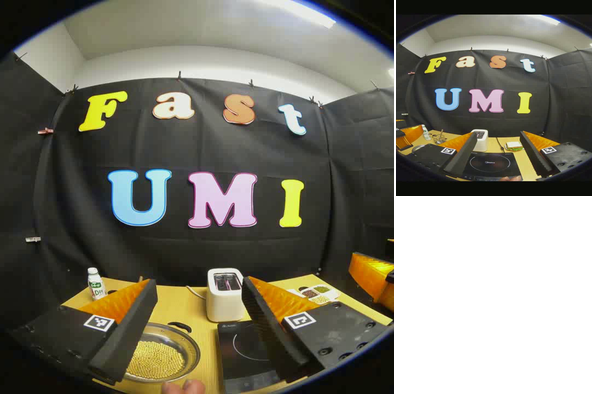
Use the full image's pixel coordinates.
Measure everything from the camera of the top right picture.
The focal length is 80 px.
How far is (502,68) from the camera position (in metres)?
0.905

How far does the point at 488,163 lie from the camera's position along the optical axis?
28.9cm

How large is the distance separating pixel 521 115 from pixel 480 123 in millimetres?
465

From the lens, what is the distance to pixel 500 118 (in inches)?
33.37

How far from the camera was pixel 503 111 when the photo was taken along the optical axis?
0.855 meters

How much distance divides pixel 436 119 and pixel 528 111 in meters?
1.113

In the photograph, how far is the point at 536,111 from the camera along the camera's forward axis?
0.887 m

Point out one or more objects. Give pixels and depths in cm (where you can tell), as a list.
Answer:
- wire basket [440,139]
- sandwich plate [514,146]
- cooktop [489,163]: 29.0 cm

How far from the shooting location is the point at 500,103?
2.819ft

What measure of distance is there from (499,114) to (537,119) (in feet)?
1.620

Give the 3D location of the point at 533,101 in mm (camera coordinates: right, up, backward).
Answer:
(464, -42, -889)

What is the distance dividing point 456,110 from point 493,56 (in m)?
0.851

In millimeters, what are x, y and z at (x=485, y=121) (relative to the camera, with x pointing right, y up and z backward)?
(-95, -278, -832)

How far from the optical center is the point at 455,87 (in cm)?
86.4

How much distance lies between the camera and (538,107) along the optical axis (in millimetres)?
892
